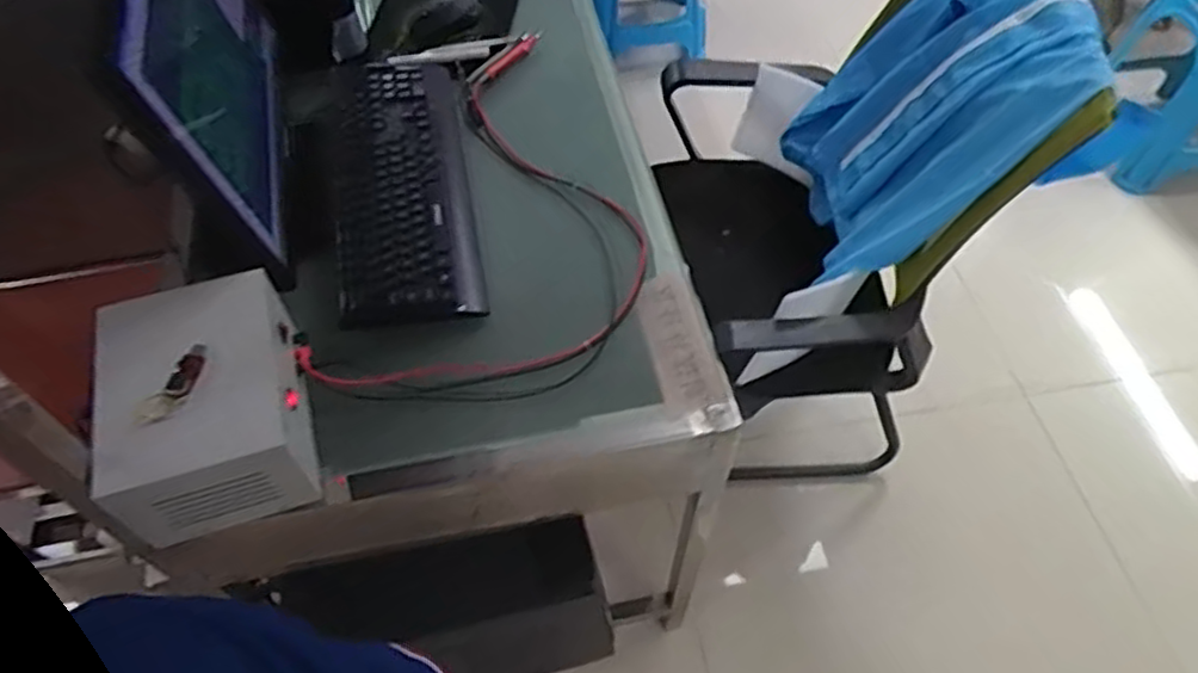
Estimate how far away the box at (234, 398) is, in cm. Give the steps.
Endpoints: (201, 281), (201, 536)
Real span ≈ 23.7 cm
Span in pixels = 536 − 281 = 255 px
Focal length ≈ 790 px
Distance from the camera = focal length × real span ÷ span in pixels = 790 × 23.7 ÷ 255 = 73.4 cm
